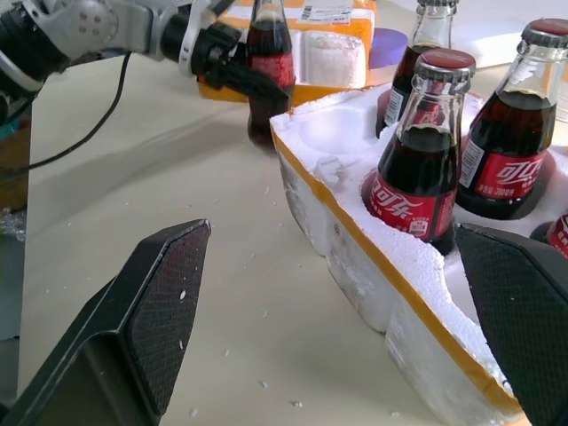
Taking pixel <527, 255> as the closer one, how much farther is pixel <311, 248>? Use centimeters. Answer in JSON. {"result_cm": 24.4}
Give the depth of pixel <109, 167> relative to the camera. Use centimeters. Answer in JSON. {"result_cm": 42.3}
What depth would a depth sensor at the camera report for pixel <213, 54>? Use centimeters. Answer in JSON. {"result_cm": 33.8}
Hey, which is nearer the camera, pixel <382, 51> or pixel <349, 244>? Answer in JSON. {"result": "pixel <349, 244>"}
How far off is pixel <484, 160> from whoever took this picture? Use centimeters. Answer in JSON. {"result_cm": 22.9}
